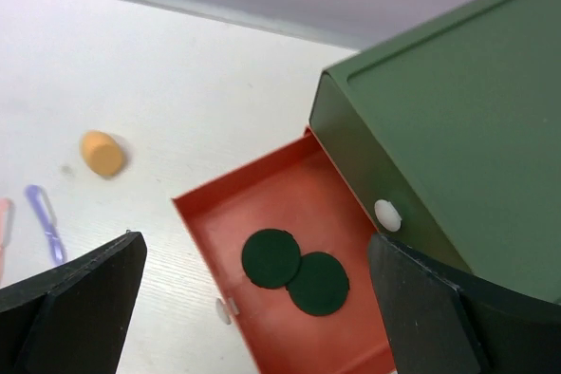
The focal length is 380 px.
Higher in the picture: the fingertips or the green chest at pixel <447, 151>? The green chest at pixel <447, 151>
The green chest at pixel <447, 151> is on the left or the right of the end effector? Right
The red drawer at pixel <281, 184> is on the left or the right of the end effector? Right
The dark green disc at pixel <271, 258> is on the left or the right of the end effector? Right
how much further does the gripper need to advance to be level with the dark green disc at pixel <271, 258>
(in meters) 0.085 meters
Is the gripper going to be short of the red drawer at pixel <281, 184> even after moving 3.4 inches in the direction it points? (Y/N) Y
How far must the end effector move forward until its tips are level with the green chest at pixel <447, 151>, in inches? 2.9 inches
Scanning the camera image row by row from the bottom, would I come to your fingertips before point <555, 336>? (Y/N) N
